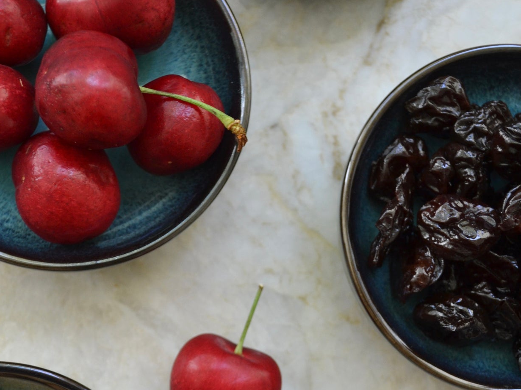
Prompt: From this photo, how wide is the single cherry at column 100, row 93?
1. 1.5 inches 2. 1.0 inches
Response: 2

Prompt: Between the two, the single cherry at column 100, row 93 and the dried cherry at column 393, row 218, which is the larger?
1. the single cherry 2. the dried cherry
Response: 1

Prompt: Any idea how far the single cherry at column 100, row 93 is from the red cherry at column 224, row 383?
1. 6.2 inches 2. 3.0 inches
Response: 2

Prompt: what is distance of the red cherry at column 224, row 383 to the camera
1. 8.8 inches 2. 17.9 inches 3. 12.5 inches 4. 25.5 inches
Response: 1

